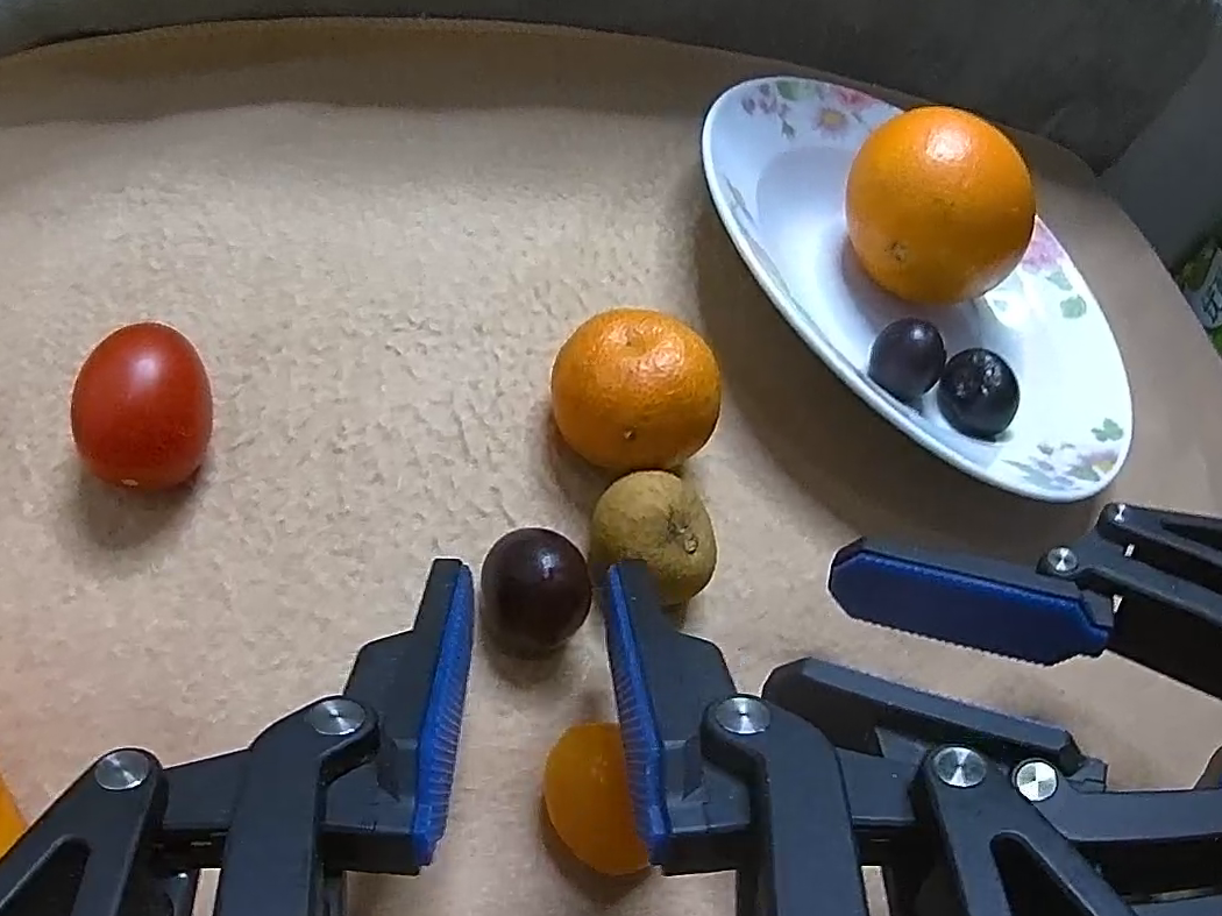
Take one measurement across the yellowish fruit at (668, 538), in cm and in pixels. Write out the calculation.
Actual span ≈ 2.6 cm
Opposite edges: (596, 504), (715, 561)
Span in pixels = √((715 - 596)² + (561 - 504)²) = 132 px
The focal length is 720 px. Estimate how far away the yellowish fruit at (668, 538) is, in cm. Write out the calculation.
Depth = focal length × actual span / span in pixels = 720 × 2.6 / 132 = 14.2 cm
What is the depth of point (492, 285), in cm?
18.2
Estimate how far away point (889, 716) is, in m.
0.093
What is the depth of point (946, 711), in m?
0.089
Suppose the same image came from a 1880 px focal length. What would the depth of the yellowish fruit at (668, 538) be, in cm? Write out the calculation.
Depth = focal length × actual span / span in pixels = 1880 × 2.6 / 132 = 37.0 cm
